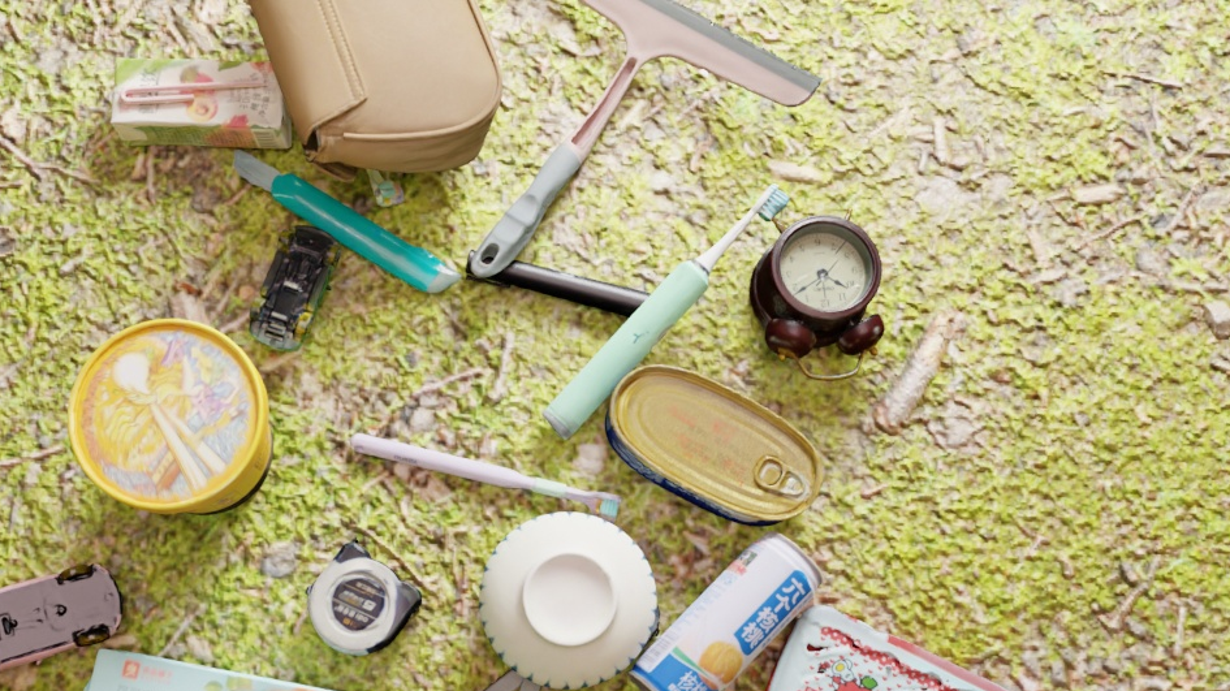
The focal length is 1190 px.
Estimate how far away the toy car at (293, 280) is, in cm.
82.6
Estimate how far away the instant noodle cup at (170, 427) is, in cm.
76.8
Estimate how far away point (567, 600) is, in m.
0.727
